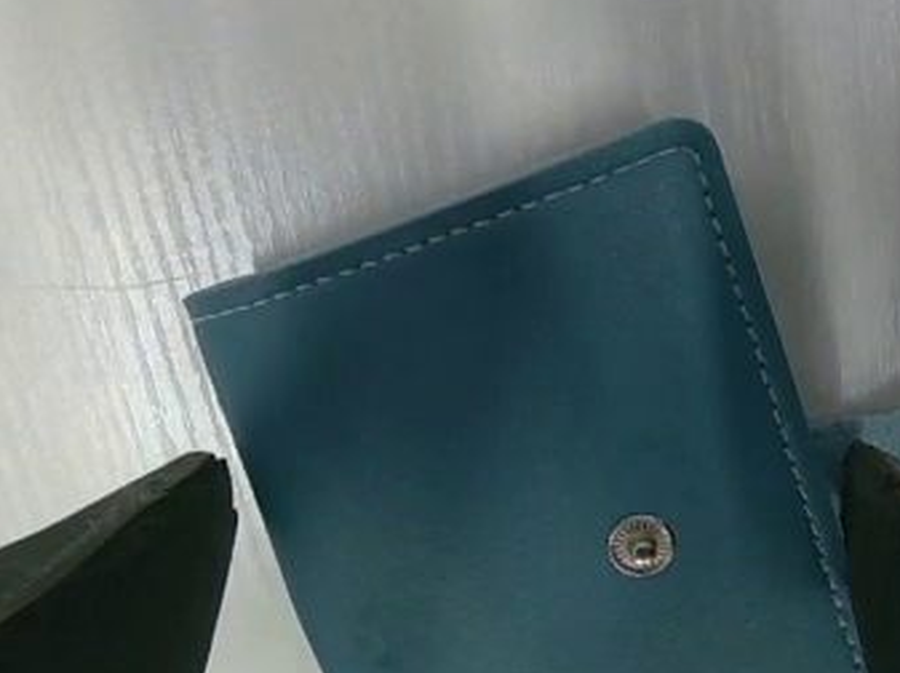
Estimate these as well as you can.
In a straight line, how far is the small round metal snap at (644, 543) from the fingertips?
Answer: That's about 19 mm.
